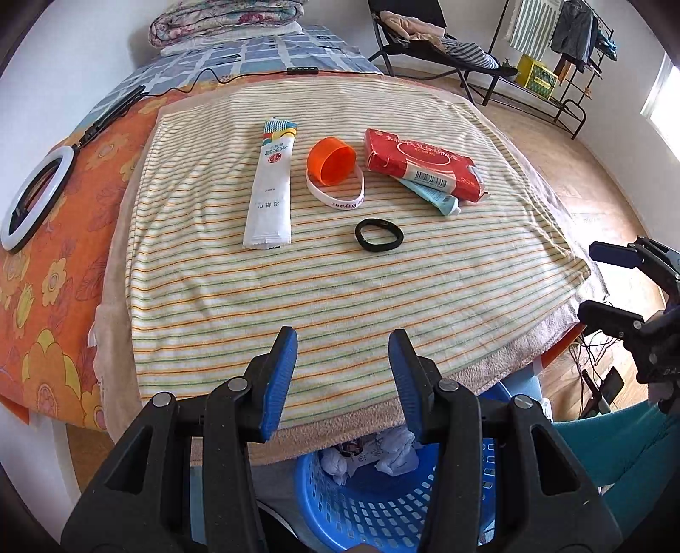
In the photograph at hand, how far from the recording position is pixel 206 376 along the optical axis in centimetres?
15.8

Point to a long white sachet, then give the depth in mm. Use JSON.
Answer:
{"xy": [272, 183], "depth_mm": 227}

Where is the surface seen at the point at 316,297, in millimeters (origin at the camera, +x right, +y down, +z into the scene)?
(-18, 22, 200)

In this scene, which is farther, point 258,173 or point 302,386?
point 258,173

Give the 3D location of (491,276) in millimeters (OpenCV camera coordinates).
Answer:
(151, 8, 233)

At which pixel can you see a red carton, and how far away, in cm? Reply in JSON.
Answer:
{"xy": [423, 164], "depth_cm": 25.2}

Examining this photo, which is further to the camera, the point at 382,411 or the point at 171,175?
the point at 171,175

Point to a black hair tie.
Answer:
(379,235)

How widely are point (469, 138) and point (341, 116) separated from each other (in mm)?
217

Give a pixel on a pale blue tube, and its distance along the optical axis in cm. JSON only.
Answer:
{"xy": [434, 196], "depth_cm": 25.5}

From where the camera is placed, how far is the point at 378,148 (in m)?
0.248

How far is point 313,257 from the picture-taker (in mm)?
213

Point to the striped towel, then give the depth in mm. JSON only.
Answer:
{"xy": [323, 289], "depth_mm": 203}

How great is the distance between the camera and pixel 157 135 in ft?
0.926

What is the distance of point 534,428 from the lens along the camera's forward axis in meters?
0.050

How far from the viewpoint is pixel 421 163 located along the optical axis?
253 mm

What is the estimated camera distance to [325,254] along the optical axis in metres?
0.216

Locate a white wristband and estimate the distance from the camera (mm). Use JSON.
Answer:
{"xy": [340, 198], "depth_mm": 251}

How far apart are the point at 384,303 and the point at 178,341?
164 mm

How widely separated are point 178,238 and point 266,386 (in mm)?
190

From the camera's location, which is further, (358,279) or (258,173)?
(258,173)

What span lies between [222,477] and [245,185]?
253 mm

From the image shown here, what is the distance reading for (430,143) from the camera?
0.326m
